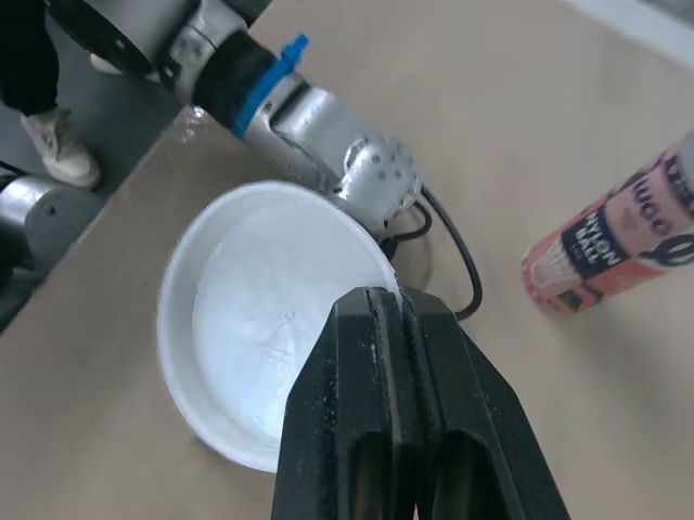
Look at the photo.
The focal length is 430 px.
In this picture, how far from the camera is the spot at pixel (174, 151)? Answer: 29.7 centimetres or so.
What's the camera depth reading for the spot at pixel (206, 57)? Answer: The camera is 24.8 centimetres from the spot at pixel (206, 57).
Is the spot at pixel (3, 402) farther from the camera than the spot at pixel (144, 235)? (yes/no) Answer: no
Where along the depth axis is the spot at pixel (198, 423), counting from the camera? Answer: The depth is 12.1 centimetres.
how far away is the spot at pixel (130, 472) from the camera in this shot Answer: Estimated at 21.7 centimetres.
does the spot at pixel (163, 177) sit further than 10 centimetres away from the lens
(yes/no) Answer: yes
